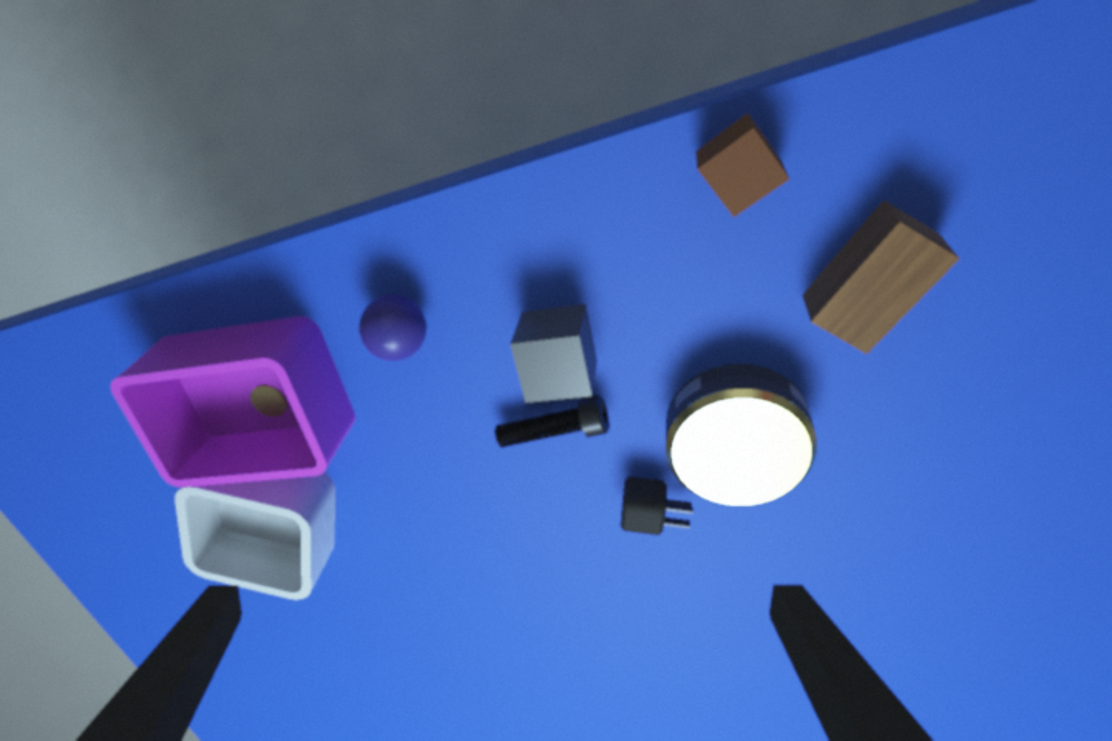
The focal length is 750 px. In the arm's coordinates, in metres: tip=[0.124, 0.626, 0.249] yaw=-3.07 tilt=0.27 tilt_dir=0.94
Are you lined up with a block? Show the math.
Block: at (740, 165)
Spot straight below the gripper: (611, 151)
Gap right in the image ≈ 0.062 m
Gap up in the image ≈ 0.006 m
Image right, in the arm's axes = (cos(yaw), sin(yaw)) = (cos(-3.07), sin(-3.07)) = (-0.997, -0.072)
Image up, in the arm's axes = (-sin(yaw), cos(yaw)) = (0.072, -0.997)
Move = gap right · image right + gap up · image up = 0.062 · (-0.997, -0.072) + 0.006 · (0.072, -0.997) = (-0.061, -0.010) m
Goal = tip + move = (0.124, 0.626) + (-0.061, -0.010) = (0.063, 0.616) m
Length of the move = √((-0.061)² + (-0.010)²) = 0.062 m
Lined up (within 0.02 m)? 0.062 ≥ 0.02, so no
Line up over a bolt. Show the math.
Bolt: at (556, 423)
Spot straight below the gripper: (611, 151)
Gap right in the image ≈ -0.021 m
Gap up in the image ≈ -0.165 m
Image right, in the arm's axes = (cos(yaw), sin(yaw)) = (cos(-3.07), sin(-3.07)) = (-0.997, -0.072)
Image up, in the arm's axes = (-sin(yaw), cos(yaw)) = (0.072, -0.997)
Move = gap right · image right + gap up · image up = -0.021 · (-0.997, -0.072) + (-0.165) · (0.072, -0.997) = (0.009, 0.166) m
Goal = tip + move = (0.124, 0.626) + (0.009, 0.166) = (0.133, 0.792) m
Length of the move = √(0.009² + 0.166²) = 0.166 m
Lined up before moving (within 0.02 m)? 0.166 ≥ 0.02, so no
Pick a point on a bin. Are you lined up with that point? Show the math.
Bin: at (221, 409)
Spot straight below the gripper: (611, 151)
Gap right in the image ≈ -0.258 m
Gap up in the image ≈ -0.195 m
Image right, in the arm's axes = (cos(yaw), sin(yaw)) = (cos(-3.07), sin(-3.07)) = (-0.997, -0.072)
Image up, in the arm's axes = (-sin(yaw), cos(yaw)) = (0.072, -0.997)
Move = gap right · image right + gap up · image up = -0.258 · (-0.997, -0.072) + (-0.195) · (0.072, -0.997) = (0.243, 0.213) m
Goal = tip + move = (0.124, 0.626) + (0.243, 0.213) = (0.367, 0.839) m
Length of the move = √(0.243² + 0.213²) = 0.323 m
Lined up (within 0.02 m)? 0.323 ≥ 0.02, so no
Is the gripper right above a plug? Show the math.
Plug: at (650, 507)
Spot straight below the gripper: (611, 151)
Gap right in the image ≈ 0.043 m
Gap up in the image ≈ -0.213 m
Image right, in the arm's axes = (cos(yaw), sin(yaw)) = (cos(-3.07), sin(-3.07)) = (-0.997, -0.072)
Image up, in the arm's axes = (-sin(yaw), cos(yaw)) = (0.072, -0.997)
Move = gap right · image right + gap up · image up = 0.043 · (-0.997, -0.072) + (-0.213) · (0.072, -0.997) = (-0.058, 0.209) m
Goal = tip + move = (0.124, 0.626) + (-0.058, 0.209) = (0.066, 0.835) m
Length of the move = √((-0.058)² + 0.209²) = 0.217 m
Lined up (within 0.02 m)? 0.217 ≥ 0.02, so no
